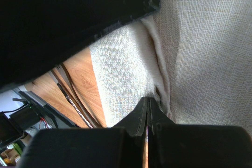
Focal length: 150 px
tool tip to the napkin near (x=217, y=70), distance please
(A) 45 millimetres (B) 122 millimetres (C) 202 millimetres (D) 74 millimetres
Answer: D
